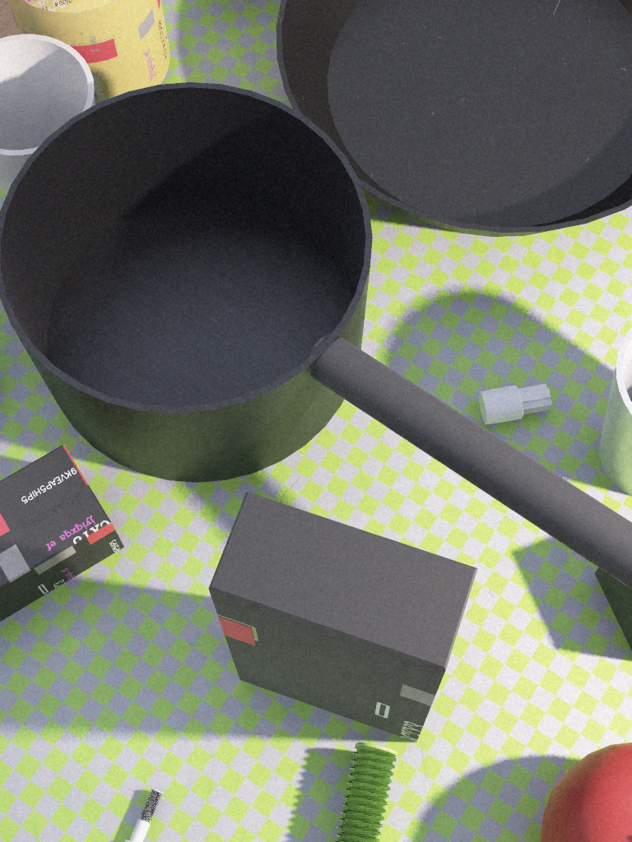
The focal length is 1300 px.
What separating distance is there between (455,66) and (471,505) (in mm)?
258

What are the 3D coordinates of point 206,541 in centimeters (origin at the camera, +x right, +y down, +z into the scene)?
(-5.3, 5.8, 62.7)

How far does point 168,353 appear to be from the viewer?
66.0 cm

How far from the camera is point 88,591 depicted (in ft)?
2.03

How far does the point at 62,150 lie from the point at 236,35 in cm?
17.4

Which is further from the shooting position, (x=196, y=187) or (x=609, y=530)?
(x=196, y=187)

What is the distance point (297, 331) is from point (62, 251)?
0.418 ft

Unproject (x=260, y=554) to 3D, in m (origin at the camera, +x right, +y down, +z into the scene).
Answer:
(-0.019, 0.047, 0.452)

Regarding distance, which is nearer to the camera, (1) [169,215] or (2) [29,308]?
(2) [29,308]

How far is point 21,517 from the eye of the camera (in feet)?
1.93

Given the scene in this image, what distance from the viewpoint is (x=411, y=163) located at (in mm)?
702

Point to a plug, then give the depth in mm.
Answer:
[513, 402], 637 mm

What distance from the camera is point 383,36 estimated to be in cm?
73.4

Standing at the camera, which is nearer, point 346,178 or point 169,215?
point 346,178

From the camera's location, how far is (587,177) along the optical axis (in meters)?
0.70

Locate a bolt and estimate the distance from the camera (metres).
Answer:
(146, 817), 0.572 metres

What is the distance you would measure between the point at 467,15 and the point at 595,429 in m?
0.26

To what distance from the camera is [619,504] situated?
2.071 feet

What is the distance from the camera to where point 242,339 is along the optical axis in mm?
663
